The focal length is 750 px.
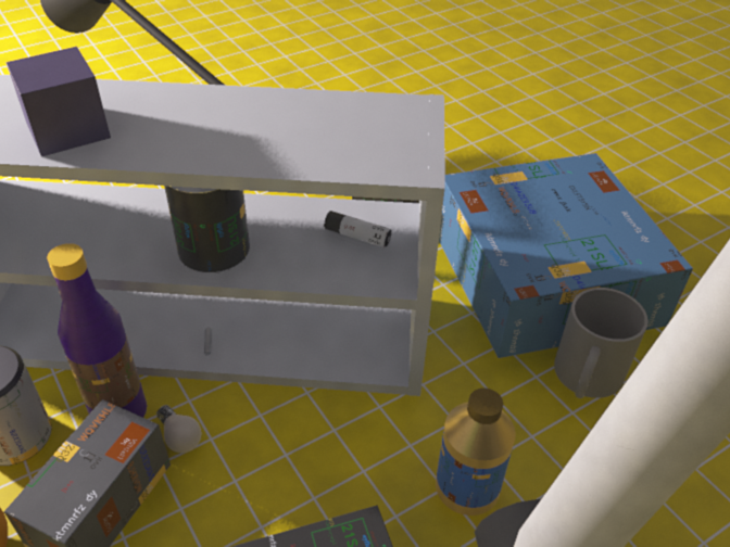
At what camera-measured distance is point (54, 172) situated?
0.653m

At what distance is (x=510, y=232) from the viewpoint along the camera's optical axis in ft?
2.926

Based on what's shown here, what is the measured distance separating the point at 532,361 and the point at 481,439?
0.236 metres

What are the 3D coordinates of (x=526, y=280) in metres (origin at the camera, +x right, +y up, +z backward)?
(0.178, -0.008, -0.834)

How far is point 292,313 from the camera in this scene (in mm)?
903

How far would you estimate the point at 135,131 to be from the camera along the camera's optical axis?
2.266ft

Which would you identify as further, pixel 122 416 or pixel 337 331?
pixel 337 331

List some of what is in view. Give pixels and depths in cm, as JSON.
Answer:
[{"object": "can", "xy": [209, 227], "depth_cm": 70.7}, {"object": "box", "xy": [91, 482], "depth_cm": 66.8}, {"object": "mug", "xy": [594, 350], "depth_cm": 78.1}, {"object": "battery", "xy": [357, 228], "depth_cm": 78.0}]

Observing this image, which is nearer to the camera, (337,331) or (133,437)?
(133,437)

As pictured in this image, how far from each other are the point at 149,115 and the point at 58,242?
0.182 m

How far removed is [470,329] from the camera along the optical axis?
91.0 centimetres

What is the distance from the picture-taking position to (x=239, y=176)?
64.4cm

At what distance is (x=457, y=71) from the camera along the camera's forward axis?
1367mm

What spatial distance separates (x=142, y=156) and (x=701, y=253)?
745 mm

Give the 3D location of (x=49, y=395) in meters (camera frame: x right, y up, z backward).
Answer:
(-0.351, -0.136, -0.824)

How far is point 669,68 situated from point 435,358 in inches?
33.14

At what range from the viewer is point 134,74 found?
4.397ft
